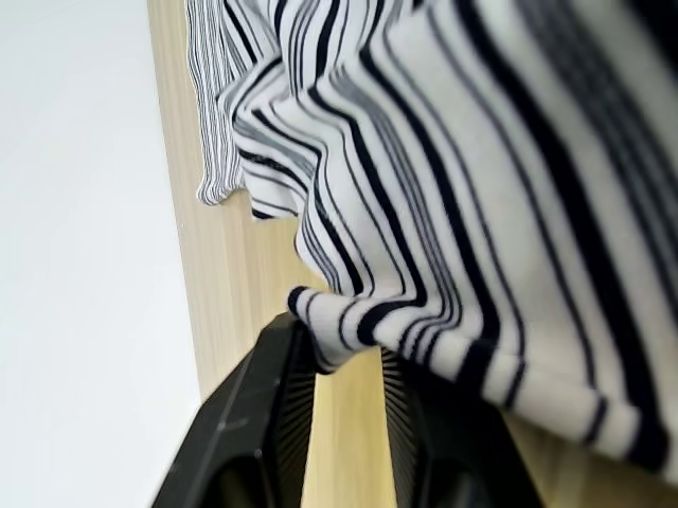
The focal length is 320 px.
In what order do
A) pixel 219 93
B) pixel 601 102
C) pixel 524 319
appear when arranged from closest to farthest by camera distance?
pixel 601 102
pixel 524 319
pixel 219 93

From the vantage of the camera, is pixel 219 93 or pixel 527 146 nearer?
pixel 527 146

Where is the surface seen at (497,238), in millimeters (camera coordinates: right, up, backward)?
(32, 7, -67)

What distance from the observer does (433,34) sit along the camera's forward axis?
2.65 inches

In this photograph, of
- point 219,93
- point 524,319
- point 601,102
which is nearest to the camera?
point 601,102

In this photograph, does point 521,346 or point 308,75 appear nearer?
point 521,346

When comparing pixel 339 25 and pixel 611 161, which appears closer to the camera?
pixel 611 161

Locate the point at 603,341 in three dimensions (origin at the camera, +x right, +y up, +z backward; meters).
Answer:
(0.052, -0.014, -0.064)

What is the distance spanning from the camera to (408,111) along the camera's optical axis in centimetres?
7.5

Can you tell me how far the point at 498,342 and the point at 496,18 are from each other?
0.059 meters

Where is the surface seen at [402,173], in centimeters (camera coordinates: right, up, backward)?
(1.4, 2.4, -7.5)

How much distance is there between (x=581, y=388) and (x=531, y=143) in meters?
0.050

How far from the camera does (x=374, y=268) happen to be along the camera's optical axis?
7.9cm

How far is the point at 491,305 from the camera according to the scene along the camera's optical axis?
0.070m

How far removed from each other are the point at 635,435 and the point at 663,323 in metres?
0.022

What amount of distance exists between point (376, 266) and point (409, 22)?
0.190 ft

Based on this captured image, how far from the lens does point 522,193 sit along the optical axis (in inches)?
2.64

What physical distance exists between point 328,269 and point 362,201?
0.067ft

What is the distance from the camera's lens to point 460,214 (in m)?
0.070

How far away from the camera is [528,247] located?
0.227 feet

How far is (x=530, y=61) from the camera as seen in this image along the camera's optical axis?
53 millimetres

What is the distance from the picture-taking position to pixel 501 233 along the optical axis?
0.067 m
